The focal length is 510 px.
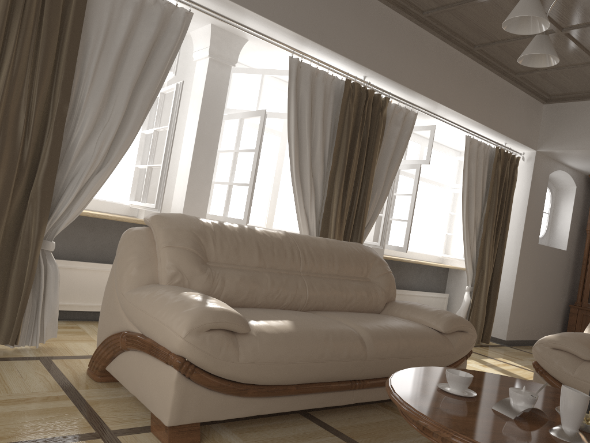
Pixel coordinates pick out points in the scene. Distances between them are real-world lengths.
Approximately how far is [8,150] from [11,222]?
1.29ft

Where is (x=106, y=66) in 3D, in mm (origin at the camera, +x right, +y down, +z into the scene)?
(-1108, -911, 3010)

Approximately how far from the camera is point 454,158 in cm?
671

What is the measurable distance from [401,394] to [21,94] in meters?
2.41

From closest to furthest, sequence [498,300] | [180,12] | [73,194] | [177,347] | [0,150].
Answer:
[177,347], [0,150], [73,194], [180,12], [498,300]

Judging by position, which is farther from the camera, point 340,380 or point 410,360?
point 410,360

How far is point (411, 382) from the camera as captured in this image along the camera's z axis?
6.70 feet

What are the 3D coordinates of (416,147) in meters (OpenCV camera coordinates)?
(1.49, -0.91, 6.26)

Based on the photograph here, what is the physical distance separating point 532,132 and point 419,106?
6.45ft

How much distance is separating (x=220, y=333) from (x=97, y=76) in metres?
1.81

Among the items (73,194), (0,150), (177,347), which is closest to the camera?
(177,347)

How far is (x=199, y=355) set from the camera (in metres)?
1.98

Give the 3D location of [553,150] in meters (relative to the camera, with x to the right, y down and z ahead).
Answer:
(2.95, -0.81, 5.83)

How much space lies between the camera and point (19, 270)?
2.79 m

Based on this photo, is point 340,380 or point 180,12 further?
point 180,12

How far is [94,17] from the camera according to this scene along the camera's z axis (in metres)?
2.96

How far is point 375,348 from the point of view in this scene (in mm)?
2647

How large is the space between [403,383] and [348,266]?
1.40 m

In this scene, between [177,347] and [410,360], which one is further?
[410,360]

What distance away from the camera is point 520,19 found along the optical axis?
196cm

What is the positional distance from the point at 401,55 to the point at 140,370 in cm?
337

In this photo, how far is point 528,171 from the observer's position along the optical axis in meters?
6.02

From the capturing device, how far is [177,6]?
3.25 metres
